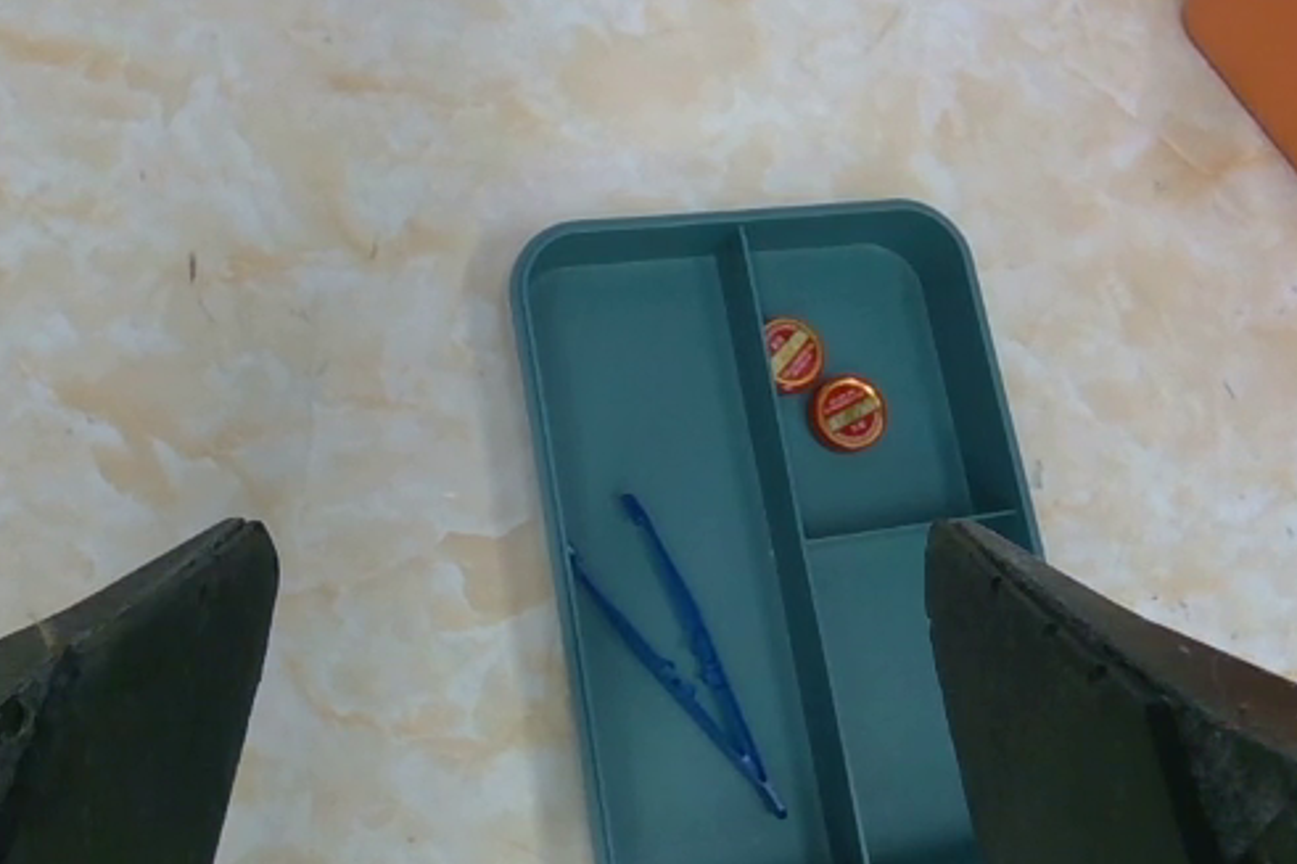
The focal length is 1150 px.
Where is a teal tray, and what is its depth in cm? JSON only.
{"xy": [796, 521], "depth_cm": 35.4}
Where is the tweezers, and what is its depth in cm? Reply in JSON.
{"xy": [727, 733], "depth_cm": 34.9}
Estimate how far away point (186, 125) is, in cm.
36.4
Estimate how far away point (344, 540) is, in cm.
34.2
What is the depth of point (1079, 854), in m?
0.10
